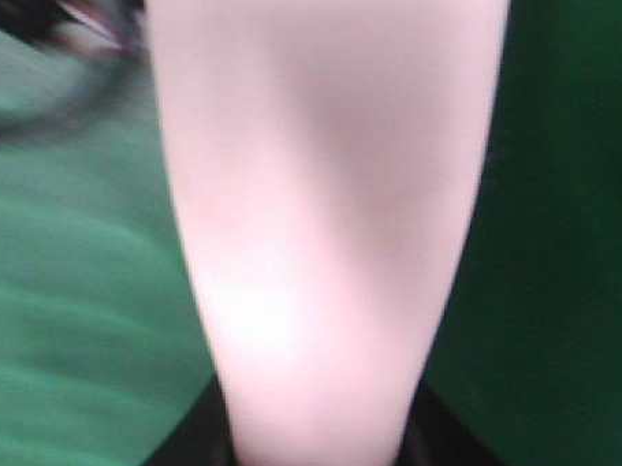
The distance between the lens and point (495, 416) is 17.2cm.
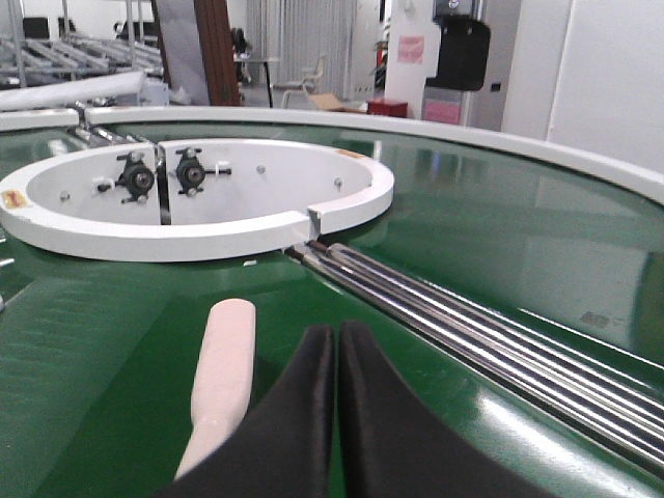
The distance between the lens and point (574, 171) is 117.4cm.
